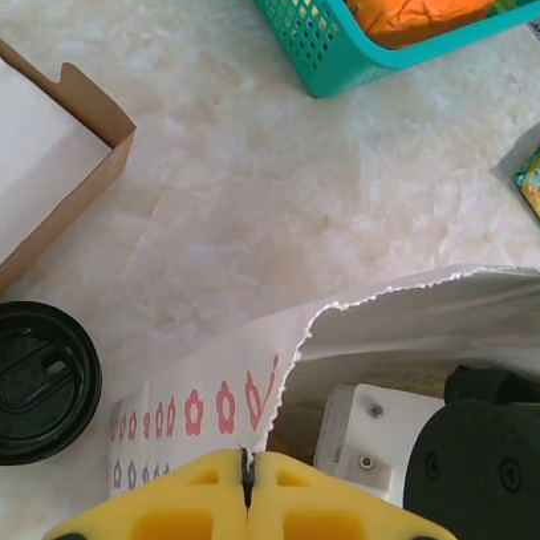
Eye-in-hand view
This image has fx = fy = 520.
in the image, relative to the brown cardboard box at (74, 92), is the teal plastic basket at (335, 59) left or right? right
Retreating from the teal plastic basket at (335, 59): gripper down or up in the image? down
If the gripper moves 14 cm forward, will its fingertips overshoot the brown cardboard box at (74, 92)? nope
